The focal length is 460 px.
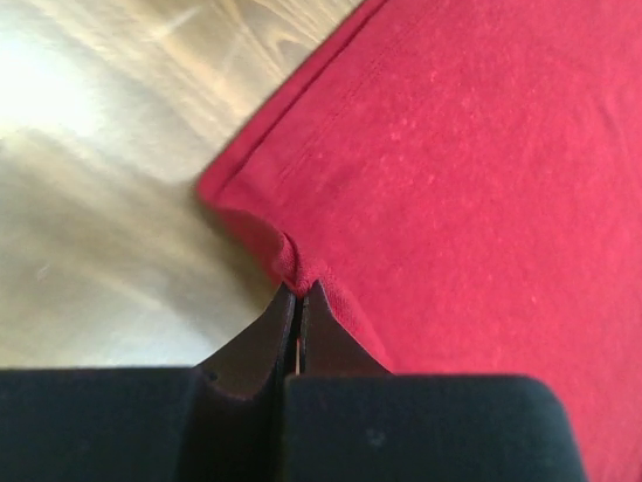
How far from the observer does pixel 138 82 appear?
18.0 cm

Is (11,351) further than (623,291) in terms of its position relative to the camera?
No

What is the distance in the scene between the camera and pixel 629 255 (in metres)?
0.424

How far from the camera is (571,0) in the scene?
1.048 feet

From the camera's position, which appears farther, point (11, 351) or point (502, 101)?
point (502, 101)

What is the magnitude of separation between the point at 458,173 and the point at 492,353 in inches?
5.42

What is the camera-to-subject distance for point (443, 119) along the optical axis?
270 millimetres

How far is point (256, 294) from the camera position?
222 millimetres

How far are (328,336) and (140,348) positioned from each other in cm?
12.9

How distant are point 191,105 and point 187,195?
38 millimetres

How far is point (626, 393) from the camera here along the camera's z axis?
1.517ft

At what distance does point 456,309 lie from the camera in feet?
0.993

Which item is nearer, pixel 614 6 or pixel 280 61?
pixel 280 61

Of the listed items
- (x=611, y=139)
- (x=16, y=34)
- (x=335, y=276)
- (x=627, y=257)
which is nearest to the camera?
(x=16, y=34)

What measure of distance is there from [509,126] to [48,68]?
265 millimetres

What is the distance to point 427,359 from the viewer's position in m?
0.295

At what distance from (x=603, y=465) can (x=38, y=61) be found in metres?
0.567

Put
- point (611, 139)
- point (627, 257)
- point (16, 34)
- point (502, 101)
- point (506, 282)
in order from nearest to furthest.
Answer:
point (16, 34) < point (502, 101) < point (506, 282) < point (611, 139) < point (627, 257)

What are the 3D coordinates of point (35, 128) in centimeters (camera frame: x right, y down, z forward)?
(-10.3, -4.1, 16.4)

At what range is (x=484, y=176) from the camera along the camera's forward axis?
298 mm

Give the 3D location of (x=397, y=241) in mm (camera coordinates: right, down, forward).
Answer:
(44, 0, 265)

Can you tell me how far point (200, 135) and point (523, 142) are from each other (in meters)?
0.226

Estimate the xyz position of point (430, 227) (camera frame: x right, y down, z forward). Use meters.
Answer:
(0.067, -0.008, 0.278)
